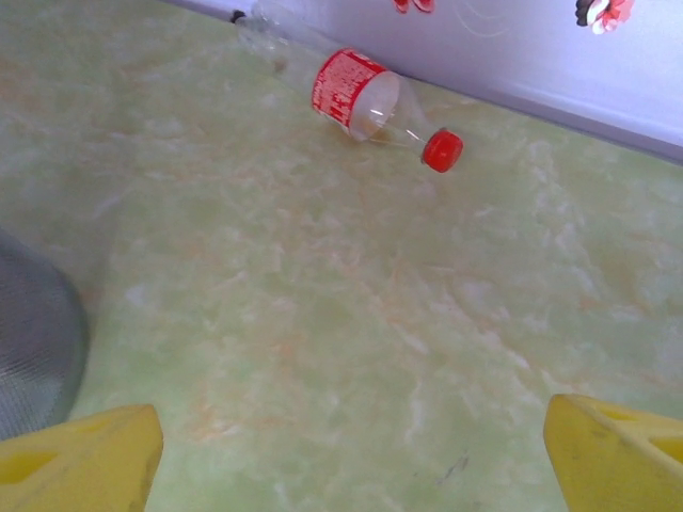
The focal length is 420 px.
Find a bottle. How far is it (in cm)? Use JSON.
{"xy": [352, 90], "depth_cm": 32.8}
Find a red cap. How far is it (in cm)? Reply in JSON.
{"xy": [442, 152], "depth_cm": 31.6}
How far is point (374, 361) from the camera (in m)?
0.291
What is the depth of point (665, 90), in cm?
32.5
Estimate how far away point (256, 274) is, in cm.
32.7
